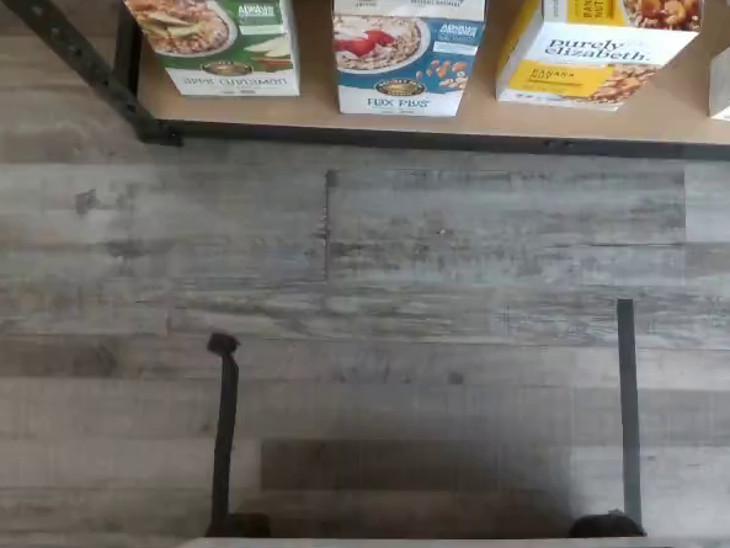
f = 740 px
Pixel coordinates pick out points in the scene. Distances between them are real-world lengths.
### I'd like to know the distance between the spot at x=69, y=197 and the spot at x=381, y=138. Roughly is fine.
About 37 centimeters.

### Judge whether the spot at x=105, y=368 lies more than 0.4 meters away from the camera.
Yes.

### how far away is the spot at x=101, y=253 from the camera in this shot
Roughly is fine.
About 87 centimeters.

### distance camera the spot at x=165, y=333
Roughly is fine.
About 86 centimeters.

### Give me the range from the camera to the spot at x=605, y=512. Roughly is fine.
About 83 centimeters.

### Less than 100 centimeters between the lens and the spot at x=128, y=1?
Yes.

